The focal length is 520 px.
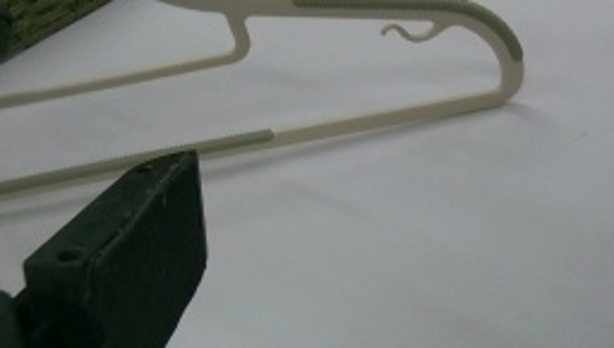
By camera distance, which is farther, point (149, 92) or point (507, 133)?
point (149, 92)

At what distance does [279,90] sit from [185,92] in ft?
0.212

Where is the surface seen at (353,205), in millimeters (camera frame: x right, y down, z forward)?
(22, 14, 245)

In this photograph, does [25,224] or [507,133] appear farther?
[25,224]

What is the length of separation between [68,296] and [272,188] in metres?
0.199

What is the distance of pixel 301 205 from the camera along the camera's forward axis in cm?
25.2

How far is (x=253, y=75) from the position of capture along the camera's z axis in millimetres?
344

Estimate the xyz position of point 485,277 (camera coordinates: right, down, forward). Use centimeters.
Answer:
(7.1, 4.1, 20.2)

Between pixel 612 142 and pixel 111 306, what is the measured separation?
0.783 ft

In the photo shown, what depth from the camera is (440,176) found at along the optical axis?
9.66 inches

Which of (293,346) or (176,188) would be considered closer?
(176,188)

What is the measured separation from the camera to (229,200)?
0.871 feet

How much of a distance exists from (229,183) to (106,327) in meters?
0.206

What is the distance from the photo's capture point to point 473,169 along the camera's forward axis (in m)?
0.243

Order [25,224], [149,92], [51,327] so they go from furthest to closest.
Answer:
1. [149,92]
2. [25,224]
3. [51,327]

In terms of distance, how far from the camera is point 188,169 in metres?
0.095

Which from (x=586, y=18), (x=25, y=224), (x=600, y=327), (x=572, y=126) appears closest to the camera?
(x=600, y=327)

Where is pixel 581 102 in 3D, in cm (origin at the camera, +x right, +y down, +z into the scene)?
(14.4, -3.8, 25.8)

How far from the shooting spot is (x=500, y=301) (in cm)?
19.4

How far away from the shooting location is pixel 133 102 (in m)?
0.350

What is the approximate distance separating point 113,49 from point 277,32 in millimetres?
128

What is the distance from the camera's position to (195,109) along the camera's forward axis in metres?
0.329

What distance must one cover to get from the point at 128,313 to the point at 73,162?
0.267 meters
